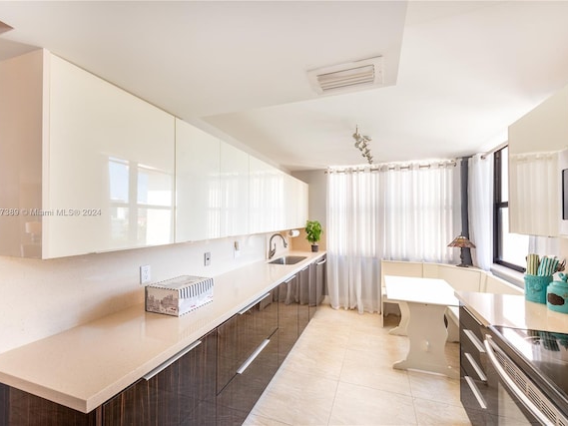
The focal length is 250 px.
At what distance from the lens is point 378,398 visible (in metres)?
2.01

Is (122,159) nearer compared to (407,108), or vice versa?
(122,159)

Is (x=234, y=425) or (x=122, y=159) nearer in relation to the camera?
(x=122, y=159)

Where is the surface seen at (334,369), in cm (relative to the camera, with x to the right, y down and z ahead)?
(50, 152, 240)

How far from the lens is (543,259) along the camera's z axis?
1629mm

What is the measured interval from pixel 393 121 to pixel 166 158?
1888 millimetres

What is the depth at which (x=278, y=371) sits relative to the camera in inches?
93.6

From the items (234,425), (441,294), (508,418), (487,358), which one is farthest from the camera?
(441,294)

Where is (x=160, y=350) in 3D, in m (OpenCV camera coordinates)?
(-0.52, 0.59, 1.08)

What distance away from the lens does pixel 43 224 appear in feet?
3.10

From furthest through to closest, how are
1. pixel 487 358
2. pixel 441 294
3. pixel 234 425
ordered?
pixel 441 294
pixel 234 425
pixel 487 358

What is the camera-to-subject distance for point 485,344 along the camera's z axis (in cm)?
130

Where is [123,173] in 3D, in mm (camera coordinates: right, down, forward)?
(-756, -189, 1206)

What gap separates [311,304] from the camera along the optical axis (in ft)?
11.3

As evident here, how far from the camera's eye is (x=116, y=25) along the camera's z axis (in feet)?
2.96

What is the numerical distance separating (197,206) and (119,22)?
3.27 ft

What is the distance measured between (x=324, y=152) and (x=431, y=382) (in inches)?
104

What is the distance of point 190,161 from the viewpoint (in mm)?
1620

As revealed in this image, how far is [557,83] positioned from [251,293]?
2.45 metres

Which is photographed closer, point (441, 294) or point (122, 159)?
point (122, 159)

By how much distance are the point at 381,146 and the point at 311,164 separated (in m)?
1.20

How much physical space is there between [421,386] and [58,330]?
265 cm

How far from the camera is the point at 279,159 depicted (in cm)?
361
